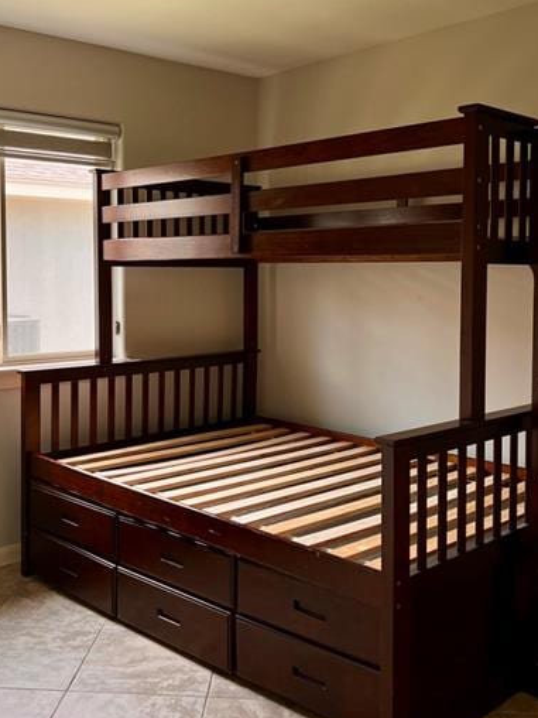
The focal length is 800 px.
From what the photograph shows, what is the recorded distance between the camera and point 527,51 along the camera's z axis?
3186mm

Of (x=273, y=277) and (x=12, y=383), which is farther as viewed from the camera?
(x=273, y=277)

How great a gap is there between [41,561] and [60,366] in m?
0.86

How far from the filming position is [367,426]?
12.9 ft

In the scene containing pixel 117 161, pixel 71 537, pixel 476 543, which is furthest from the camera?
pixel 117 161

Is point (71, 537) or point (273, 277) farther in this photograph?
point (273, 277)

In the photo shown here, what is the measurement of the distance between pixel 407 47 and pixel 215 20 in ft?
2.98

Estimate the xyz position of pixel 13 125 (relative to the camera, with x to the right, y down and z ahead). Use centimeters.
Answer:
(-113, -103, 341)

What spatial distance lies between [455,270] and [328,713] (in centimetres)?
194

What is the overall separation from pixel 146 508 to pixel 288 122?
2300 mm

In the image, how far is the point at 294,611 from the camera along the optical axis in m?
2.45

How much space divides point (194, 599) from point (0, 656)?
700mm

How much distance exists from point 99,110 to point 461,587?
8.67ft

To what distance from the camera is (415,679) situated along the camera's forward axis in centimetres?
221

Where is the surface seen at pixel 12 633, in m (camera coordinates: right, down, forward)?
(-0.94, 1.00, 2.95)

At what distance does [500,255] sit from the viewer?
2.30 meters

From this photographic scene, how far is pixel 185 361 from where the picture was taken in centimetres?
402

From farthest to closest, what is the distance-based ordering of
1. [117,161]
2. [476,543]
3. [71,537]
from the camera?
[117,161] > [71,537] > [476,543]

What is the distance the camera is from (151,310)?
4.02m

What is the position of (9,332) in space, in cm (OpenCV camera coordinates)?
(-118, -12, 357)

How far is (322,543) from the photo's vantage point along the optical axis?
2.42 metres

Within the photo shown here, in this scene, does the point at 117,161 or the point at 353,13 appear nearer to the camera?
the point at 353,13

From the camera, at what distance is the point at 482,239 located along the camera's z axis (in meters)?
2.22
